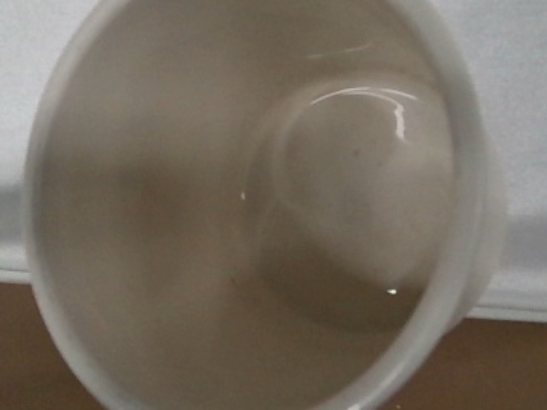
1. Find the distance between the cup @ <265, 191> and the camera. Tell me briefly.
The cup @ <265, 191> sits 186 millimeters from the camera.
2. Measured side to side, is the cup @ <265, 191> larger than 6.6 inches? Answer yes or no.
No
